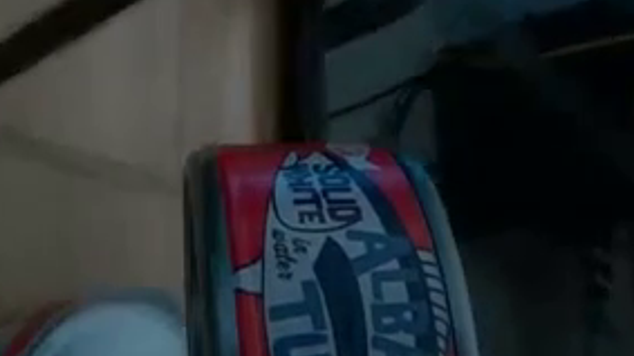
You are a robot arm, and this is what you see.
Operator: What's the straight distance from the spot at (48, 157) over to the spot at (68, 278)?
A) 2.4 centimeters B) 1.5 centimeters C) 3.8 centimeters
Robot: C
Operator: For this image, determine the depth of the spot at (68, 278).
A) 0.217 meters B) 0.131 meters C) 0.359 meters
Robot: A
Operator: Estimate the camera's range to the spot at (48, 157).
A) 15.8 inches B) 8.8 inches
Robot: B
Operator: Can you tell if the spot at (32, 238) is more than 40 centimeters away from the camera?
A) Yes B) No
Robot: B
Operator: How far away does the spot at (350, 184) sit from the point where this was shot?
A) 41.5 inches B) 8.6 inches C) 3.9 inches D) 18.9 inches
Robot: C
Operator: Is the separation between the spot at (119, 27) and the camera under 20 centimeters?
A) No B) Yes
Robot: A
